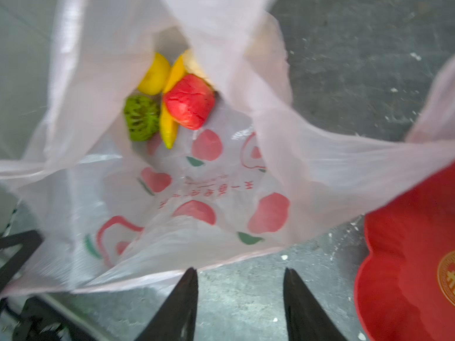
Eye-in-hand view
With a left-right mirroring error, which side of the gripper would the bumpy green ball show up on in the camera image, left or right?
right
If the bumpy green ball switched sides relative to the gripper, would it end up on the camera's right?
yes
